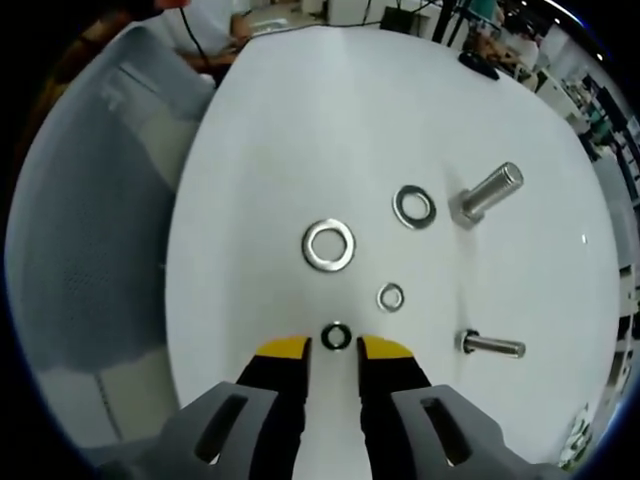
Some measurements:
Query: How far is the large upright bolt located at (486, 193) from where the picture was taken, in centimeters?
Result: 11.0 cm.
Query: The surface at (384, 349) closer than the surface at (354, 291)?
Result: Yes.
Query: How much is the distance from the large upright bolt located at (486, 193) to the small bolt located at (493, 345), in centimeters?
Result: 9.7 cm.
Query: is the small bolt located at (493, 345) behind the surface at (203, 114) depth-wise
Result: No.
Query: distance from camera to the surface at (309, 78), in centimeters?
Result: 19.0 cm.
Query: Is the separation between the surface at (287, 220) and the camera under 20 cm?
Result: Yes.
